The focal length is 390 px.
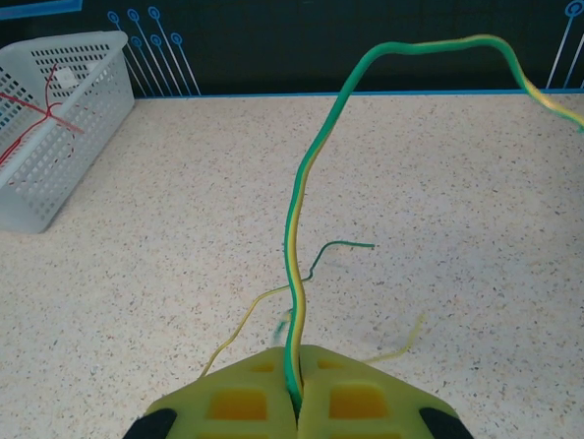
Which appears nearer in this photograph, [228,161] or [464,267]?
[464,267]

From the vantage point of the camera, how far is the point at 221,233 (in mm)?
433

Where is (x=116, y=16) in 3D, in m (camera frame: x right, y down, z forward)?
(-0.259, -0.300, 0.564)

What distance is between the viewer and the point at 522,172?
1.305 feet

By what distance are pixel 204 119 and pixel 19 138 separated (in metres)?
0.334

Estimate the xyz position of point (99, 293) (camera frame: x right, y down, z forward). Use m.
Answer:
(-0.210, 0.081, 0.417)

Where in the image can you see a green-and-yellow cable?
(294, 229)

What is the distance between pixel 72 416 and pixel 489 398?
0.351 meters

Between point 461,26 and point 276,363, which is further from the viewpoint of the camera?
point 461,26

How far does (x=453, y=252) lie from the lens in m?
0.360

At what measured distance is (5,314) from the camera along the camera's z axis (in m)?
0.426

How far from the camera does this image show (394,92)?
1.738ft

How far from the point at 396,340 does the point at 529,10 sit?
0.386 metres

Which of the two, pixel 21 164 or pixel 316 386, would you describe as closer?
pixel 316 386

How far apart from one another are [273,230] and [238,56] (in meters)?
0.297

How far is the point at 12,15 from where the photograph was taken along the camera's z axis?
24.12 inches

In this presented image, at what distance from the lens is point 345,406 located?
0.235ft

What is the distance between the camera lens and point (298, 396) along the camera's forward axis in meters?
0.067
